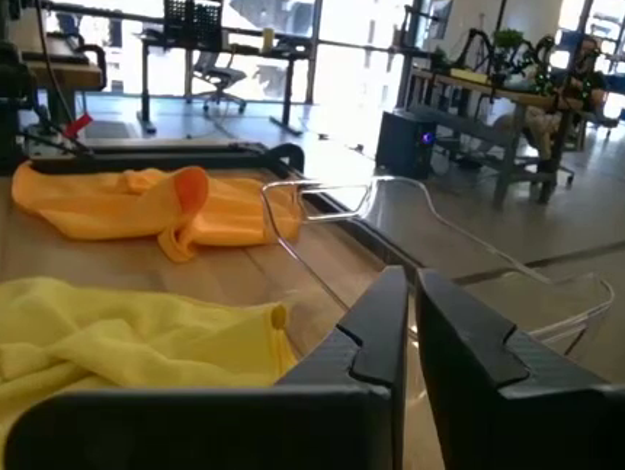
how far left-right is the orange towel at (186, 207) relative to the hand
8.2 in to the left.
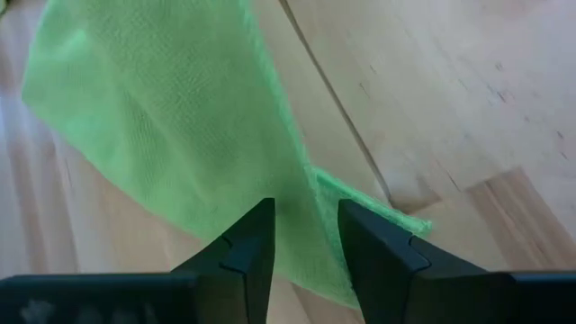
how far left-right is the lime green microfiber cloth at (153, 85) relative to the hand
2.9 in to the left.
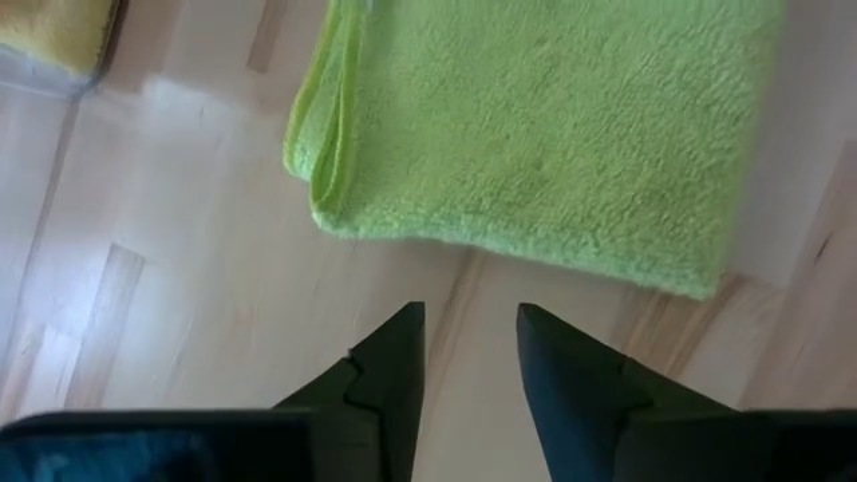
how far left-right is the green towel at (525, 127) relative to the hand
0.8 in to the right.
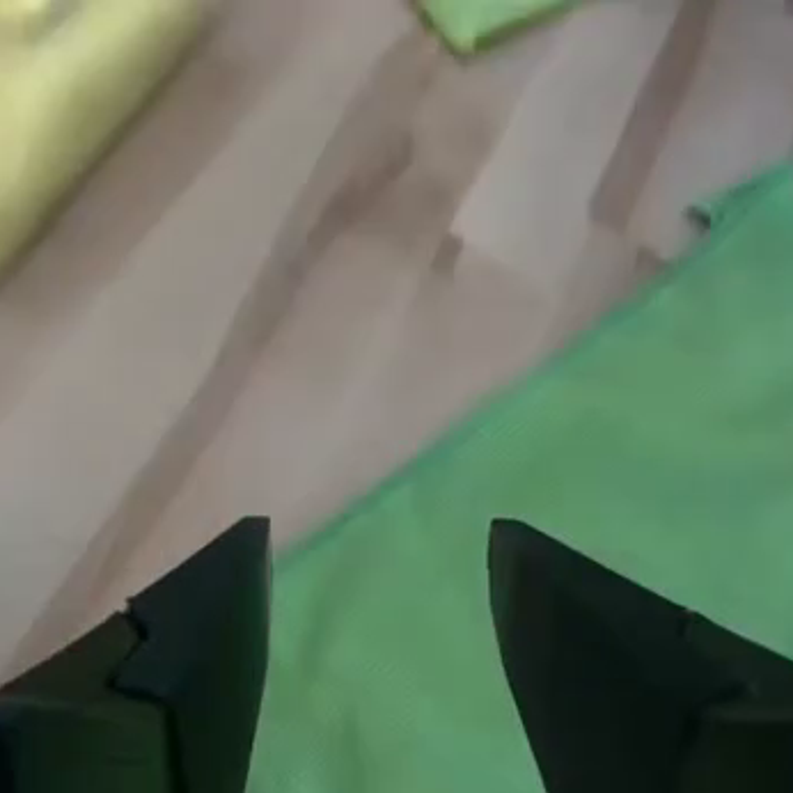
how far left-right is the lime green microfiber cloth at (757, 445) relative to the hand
6.1 in to the right.
